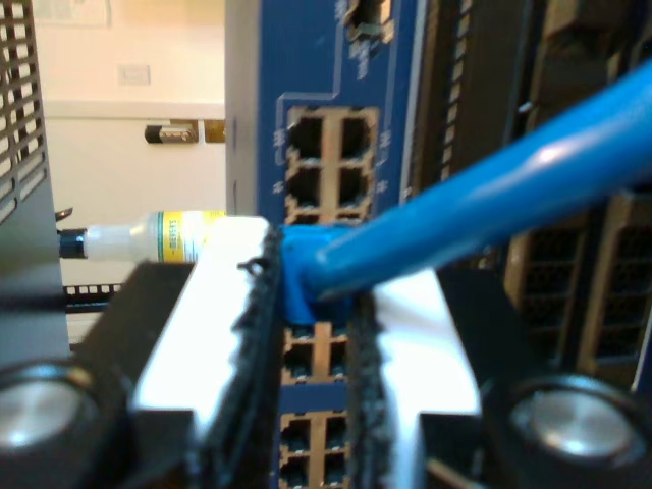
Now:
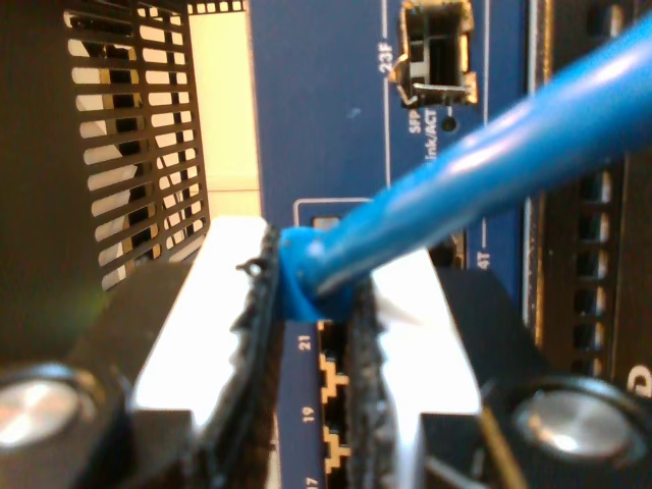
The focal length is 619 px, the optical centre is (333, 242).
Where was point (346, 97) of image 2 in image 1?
[315, 30]
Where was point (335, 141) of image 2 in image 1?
[307, 57]
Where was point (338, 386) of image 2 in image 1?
[297, 214]
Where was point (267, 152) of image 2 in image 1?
[263, 61]
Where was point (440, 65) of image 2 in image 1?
[371, 17]
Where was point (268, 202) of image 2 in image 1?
[261, 94]
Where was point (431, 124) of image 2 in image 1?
[362, 54]
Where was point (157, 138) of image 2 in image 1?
[3, 49]
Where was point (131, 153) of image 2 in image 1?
out of view
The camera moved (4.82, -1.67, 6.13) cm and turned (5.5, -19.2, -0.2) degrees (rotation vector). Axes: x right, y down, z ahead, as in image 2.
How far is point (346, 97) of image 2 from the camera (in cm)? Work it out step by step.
Match in image 1: (315, 30)
Lens distortion: small
Corrected for the turn = (315, 30) rotated by (-5.5, 19.2, 0.2) degrees = (527, 87)
Shift in x = 527 - 346 = 181 px
Pixels from centre = 527 - 333 = 194 px
Depth = (focal length * move right - pixels from centre * move ahead) / shift = (619 * 4.82 - 194 * 6.13) / 181 = (2983.58 - 1189.22) / 181 = 1794.36 / 181 = 9.9 cm
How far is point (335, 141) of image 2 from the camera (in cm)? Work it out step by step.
Match in image 1: (307, 57)
Lens distortion: small
Corrected for the turn = (307, 57) rotated by (-5.5, 19.2, 0.2) degrees = (519, 114)
Shift in x = 519 - 335 = 184 px
Pixels from centre = 519 - 333 = 186 px
Depth = (focal length * move right - pixels from centre * move ahead) / shift = (619 * 4.82 - 186 * 6.13) / 184 = (2983.58 - 1140.18) / 184 = 1843.4 / 184 = 10.0 cm
